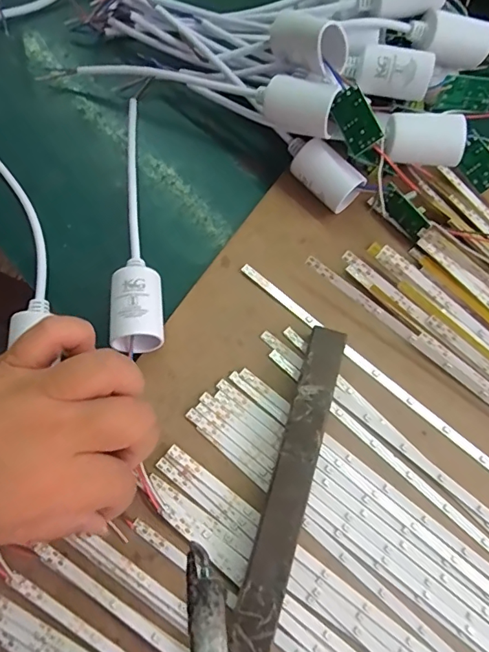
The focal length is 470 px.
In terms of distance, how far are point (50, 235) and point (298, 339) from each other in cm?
16.8

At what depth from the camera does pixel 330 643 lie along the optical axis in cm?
23.0

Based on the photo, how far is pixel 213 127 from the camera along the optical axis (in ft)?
1.112

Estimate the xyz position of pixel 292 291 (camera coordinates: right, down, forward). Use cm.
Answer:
(3.0, -2.2, 29.4)

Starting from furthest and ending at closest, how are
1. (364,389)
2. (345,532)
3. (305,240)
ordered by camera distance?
(305,240) → (364,389) → (345,532)

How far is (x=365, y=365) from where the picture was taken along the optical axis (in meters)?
0.279

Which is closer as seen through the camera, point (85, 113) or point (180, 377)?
point (180, 377)

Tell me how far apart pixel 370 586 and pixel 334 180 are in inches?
9.01

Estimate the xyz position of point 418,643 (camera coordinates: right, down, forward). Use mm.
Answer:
(86, 158, 234)

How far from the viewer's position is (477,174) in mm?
312

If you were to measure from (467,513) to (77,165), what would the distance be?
0.320 m

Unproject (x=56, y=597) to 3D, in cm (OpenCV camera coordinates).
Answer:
(-9.2, 13.3, 23.1)

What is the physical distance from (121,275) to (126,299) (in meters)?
0.017

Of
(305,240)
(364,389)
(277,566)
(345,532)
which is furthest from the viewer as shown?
(305,240)

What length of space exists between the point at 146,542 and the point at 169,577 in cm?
2.1

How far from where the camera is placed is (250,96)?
0.297 m

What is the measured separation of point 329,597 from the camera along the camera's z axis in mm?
237

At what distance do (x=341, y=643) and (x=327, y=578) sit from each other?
0.029m

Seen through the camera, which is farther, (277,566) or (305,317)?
(305,317)

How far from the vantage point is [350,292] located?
0.277m

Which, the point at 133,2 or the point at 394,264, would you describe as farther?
the point at 133,2

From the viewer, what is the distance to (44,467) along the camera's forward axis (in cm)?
18.1

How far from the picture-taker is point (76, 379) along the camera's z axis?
20.6cm
